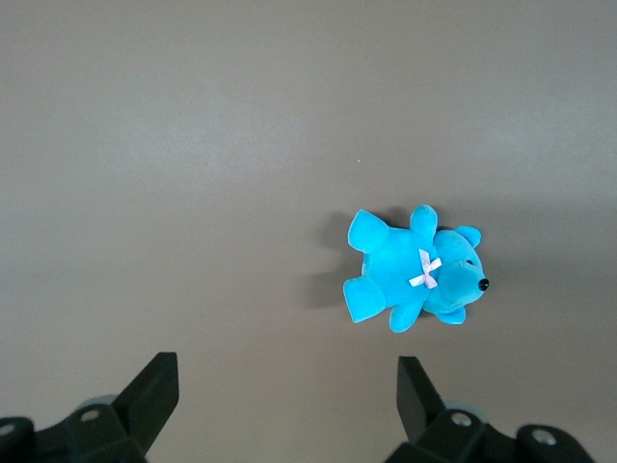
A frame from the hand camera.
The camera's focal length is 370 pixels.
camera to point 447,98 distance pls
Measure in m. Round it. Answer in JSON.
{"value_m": 0.50}

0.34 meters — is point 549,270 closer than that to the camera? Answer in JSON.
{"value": false}

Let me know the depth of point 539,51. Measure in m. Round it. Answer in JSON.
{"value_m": 0.49}

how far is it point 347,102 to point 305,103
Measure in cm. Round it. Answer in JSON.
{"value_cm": 6}

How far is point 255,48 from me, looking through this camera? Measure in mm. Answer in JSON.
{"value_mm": 497}

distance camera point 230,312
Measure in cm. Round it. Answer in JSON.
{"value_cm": 57}

